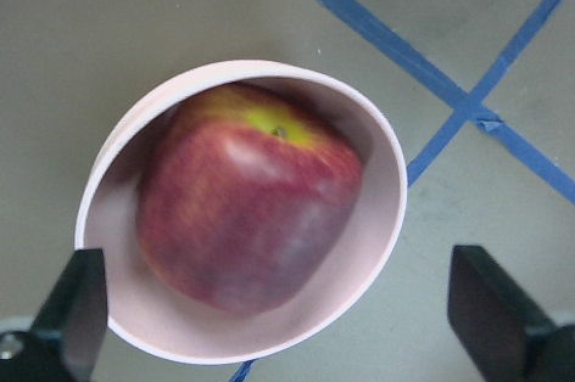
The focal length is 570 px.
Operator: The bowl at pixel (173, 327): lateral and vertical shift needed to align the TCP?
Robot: Left by 0.035 meters, then down by 0.048 meters
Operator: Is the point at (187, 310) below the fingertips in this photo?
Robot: Yes
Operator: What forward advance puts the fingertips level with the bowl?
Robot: 0.045 meters
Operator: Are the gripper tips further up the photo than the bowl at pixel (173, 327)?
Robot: Yes
